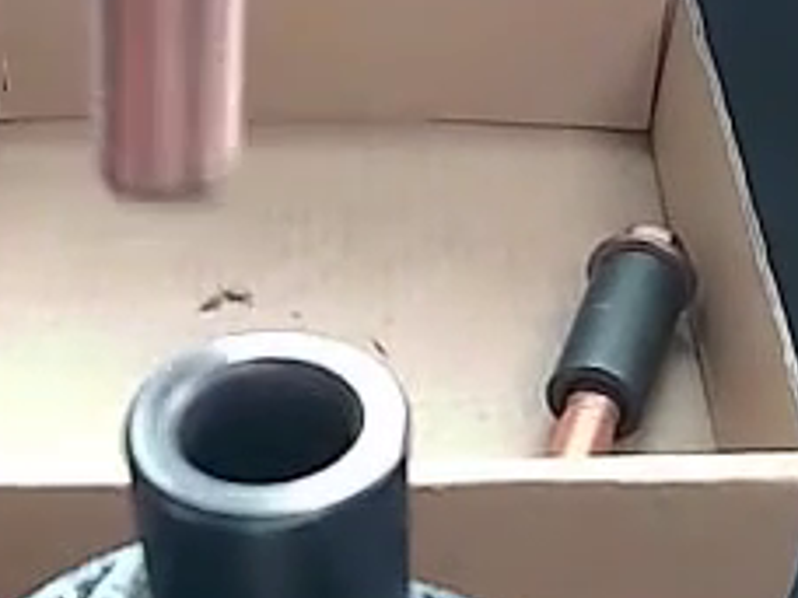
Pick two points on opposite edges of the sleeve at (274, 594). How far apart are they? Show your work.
Actual span ≈ 1.9 cm
Edge pixels: (148, 597), (410, 591)
Span in the image = √((410 - 148)² + (597 - 591)²) = 262 px
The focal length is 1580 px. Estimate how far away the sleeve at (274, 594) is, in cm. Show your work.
Distance from the camera = focal length × actual span / span in the image = 1580 × 1.9 / 262 = 11.5 cm
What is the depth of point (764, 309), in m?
0.265
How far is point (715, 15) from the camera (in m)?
0.411
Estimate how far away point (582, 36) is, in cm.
34.6
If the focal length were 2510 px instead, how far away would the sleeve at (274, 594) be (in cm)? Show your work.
Distance from the camera = focal length × actual span / span in the image = 2510 × 1.9 / 262 = 18.2 cm
